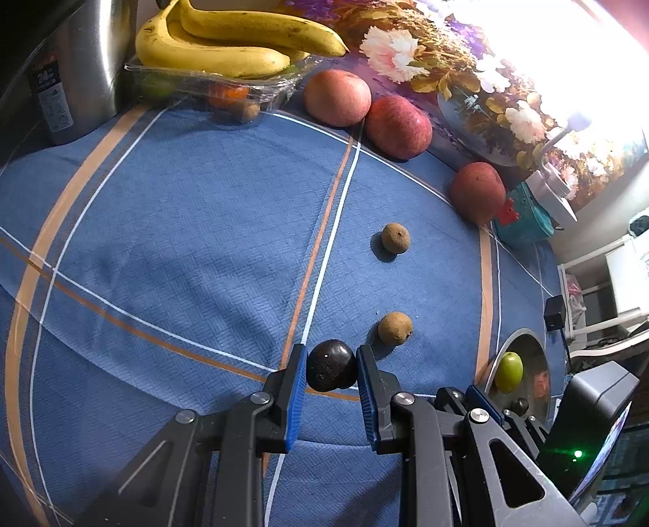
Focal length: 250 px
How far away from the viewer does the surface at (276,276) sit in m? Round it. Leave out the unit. 0.17
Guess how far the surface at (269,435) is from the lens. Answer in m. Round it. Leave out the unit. 0.07
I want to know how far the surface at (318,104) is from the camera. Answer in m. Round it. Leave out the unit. 0.21
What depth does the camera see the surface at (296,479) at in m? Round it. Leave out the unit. 0.13
